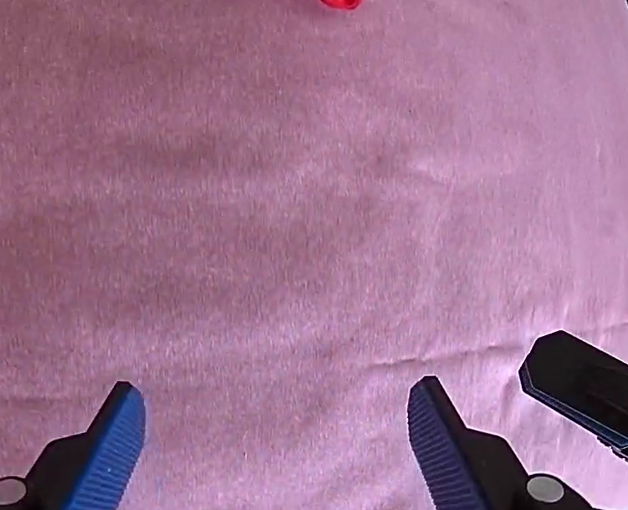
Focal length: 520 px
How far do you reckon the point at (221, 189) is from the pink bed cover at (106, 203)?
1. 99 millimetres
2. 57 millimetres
2
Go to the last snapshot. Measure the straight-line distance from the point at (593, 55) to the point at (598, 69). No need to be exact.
17 millimetres.
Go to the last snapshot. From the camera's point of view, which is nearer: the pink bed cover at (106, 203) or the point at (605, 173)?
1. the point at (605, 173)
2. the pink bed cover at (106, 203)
2
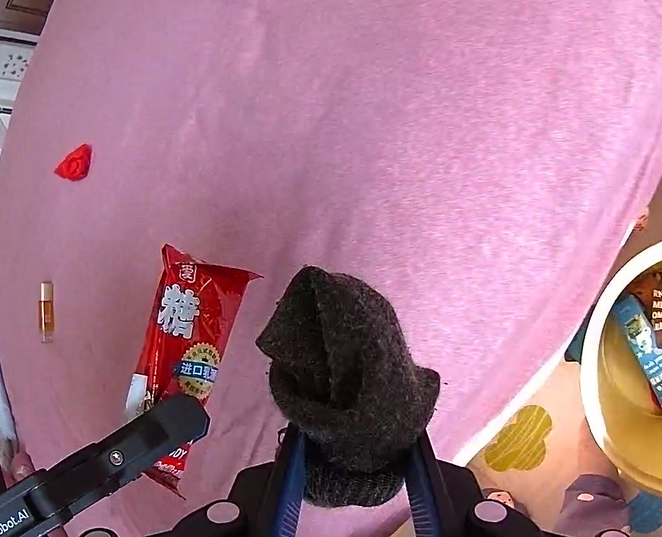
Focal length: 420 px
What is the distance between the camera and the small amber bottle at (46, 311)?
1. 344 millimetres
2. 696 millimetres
2
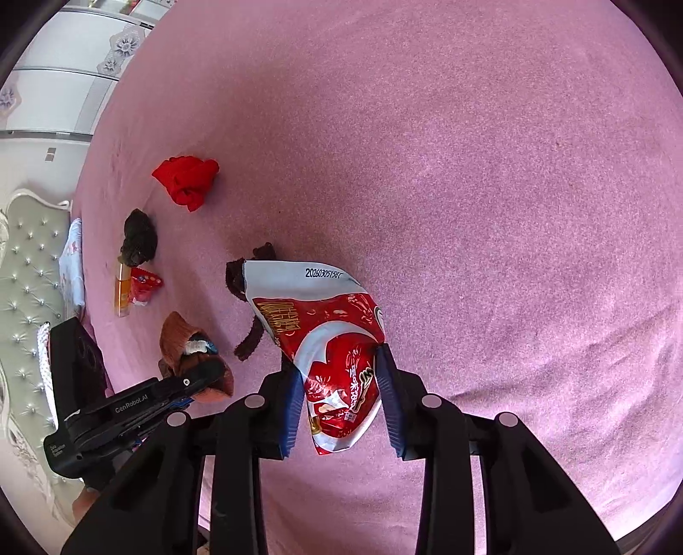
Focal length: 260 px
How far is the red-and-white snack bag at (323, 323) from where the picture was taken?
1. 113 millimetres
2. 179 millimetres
1
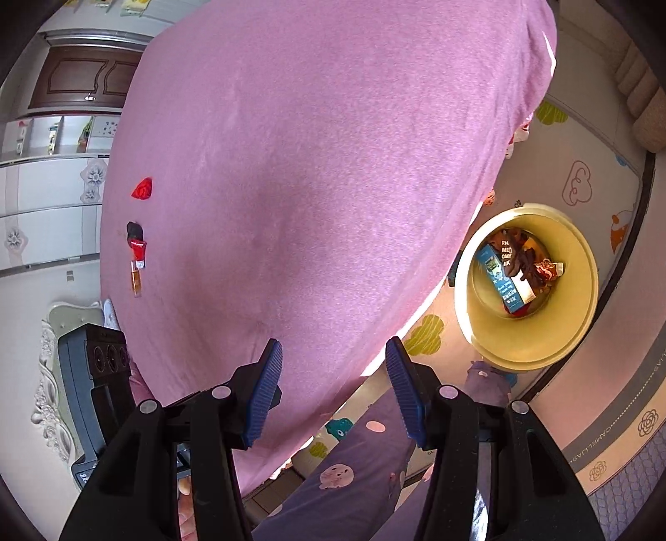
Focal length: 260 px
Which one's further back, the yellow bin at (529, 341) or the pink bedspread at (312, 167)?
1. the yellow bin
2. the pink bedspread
1
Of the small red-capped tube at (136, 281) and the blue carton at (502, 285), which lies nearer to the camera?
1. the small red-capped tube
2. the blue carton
2
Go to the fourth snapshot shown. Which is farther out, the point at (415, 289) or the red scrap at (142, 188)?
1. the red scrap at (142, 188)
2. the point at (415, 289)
1
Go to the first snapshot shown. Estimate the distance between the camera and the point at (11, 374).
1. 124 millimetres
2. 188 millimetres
2
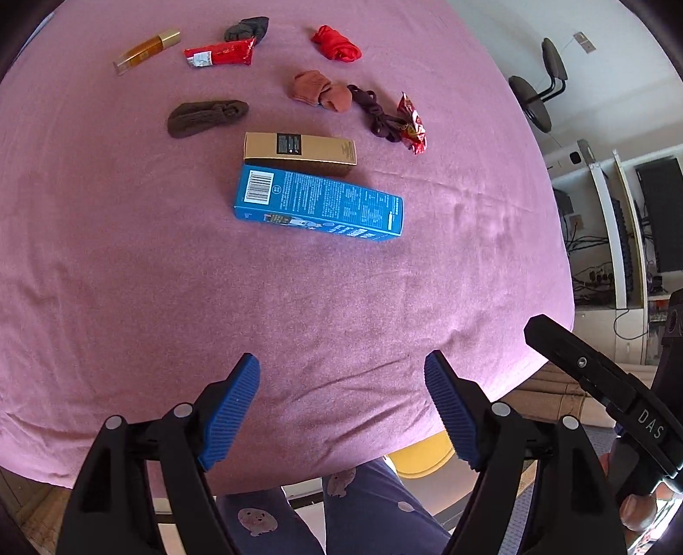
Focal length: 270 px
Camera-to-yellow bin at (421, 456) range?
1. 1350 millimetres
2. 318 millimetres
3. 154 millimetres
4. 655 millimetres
4
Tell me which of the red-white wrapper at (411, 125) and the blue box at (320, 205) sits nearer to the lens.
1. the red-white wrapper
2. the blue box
2
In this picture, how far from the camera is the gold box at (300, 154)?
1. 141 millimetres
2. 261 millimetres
2
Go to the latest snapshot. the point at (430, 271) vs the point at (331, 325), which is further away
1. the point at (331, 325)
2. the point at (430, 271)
2
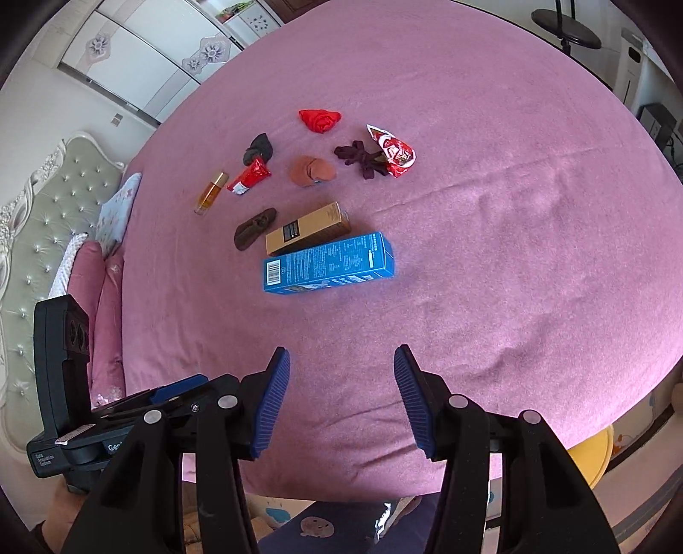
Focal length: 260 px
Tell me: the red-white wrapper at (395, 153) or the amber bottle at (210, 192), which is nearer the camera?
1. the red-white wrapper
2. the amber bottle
1
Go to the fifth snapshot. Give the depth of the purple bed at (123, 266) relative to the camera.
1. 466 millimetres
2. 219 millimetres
2
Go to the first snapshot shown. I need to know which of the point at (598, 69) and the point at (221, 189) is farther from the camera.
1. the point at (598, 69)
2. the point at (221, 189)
1
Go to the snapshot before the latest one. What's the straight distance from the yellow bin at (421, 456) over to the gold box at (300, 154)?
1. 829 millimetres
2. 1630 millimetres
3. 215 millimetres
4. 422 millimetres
1
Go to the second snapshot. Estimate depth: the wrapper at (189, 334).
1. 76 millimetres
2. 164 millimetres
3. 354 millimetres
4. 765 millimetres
2
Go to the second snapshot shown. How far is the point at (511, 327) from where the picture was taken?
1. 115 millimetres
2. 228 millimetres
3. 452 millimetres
2
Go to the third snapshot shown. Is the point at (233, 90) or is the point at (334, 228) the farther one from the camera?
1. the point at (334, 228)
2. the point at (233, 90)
2
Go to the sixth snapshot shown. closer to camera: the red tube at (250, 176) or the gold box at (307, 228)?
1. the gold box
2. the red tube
1
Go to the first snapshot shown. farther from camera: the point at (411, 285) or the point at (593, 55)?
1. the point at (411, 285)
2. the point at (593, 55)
2
